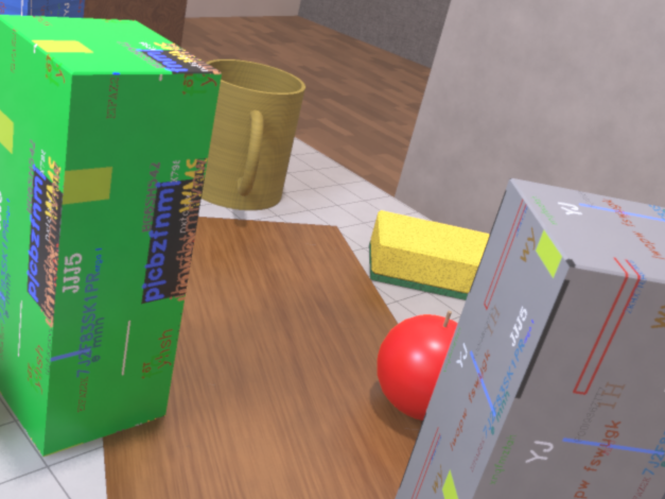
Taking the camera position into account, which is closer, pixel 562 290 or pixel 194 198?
pixel 562 290

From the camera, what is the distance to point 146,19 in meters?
0.967

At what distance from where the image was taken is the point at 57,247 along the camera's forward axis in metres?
0.326

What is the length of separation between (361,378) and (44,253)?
0.228 m

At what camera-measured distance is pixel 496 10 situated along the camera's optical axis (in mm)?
991

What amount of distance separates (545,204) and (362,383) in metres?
0.242

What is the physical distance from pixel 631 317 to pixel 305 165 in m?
0.579

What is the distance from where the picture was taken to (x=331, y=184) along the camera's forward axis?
0.772 meters

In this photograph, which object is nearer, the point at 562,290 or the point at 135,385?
the point at 562,290

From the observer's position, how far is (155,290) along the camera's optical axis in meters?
0.373

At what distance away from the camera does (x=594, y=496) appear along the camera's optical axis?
283mm

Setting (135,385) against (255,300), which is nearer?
(135,385)

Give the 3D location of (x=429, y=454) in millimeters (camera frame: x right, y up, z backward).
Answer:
(41, -88, -334)

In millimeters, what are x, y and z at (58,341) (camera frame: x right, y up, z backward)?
(-123, -41, -349)

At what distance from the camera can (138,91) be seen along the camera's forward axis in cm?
31.4

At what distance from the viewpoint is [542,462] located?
274 mm

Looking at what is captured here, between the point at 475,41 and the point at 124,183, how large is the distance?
2.565 ft
